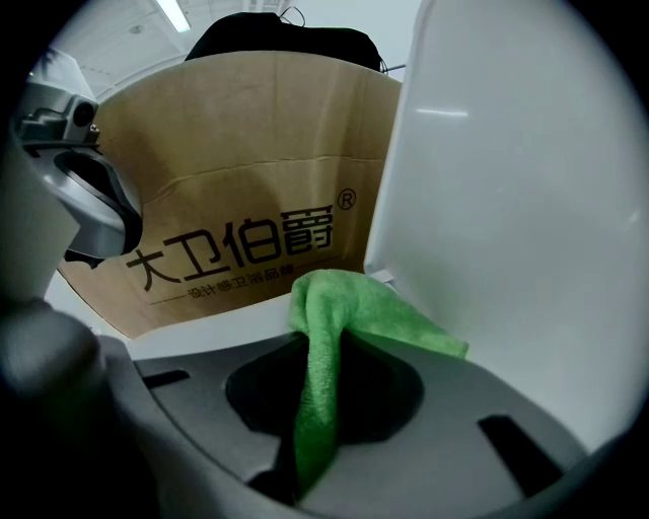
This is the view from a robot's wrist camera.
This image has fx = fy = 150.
the cardboard box at x=243, y=171 distance from viewpoint = 151 millimeters
closest between pixel x=446, y=257 and pixel x=229, y=198 = Pixel x=446, y=257
camera range to the green cloth at x=334, y=334 = 92 millimeters
pixel x=267, y=279 z distance from camera = 256 millimeters
